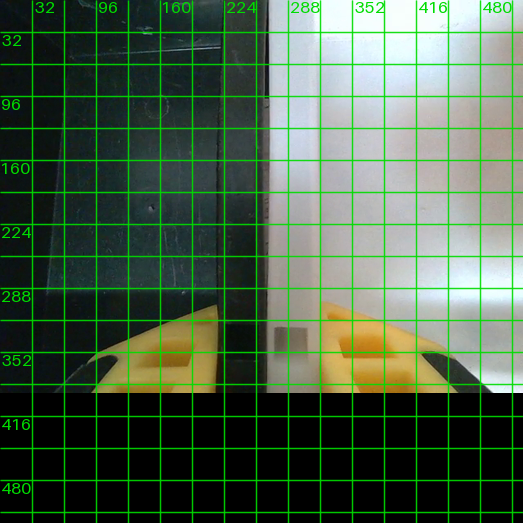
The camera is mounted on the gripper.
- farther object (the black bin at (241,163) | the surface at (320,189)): surface at (320,189)
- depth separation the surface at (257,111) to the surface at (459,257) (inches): 2.6
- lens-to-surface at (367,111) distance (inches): 5.7
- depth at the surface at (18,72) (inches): 5.2
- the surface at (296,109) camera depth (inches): 2.6
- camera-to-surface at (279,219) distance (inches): 2.5
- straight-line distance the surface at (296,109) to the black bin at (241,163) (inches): 0.6
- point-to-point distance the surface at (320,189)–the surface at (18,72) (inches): 5.4
